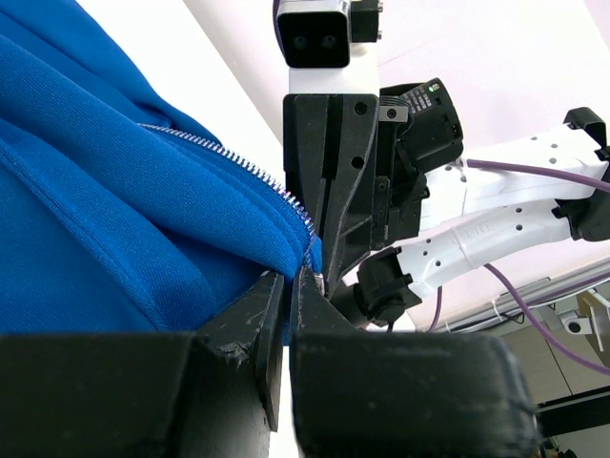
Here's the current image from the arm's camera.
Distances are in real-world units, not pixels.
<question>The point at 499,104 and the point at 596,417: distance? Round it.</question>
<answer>about 339 centimetres</answer>
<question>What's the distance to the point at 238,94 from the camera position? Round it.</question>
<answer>about 74 centimetres</answer>
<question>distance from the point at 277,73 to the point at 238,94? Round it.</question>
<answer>about 10 centimetres</answer>
